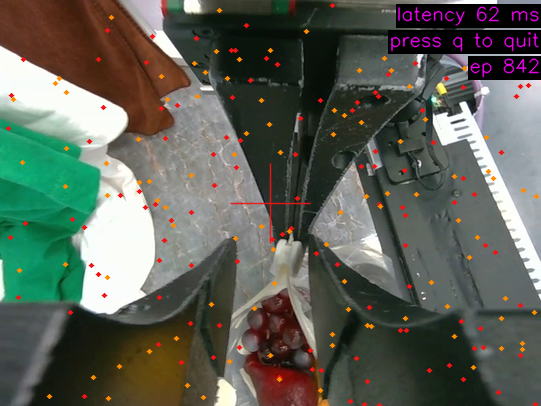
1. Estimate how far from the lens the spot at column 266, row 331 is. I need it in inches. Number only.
11.8
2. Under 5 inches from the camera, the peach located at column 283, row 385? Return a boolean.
False
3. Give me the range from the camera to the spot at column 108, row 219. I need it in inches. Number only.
17.3
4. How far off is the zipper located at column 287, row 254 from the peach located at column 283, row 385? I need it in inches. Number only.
7.0
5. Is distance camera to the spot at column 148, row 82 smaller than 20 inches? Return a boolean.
True
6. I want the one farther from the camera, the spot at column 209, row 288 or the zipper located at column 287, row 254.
zipper located at column 287, row 254
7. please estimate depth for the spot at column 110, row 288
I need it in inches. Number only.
16.6
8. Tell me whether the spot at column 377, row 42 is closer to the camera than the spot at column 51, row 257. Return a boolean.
True
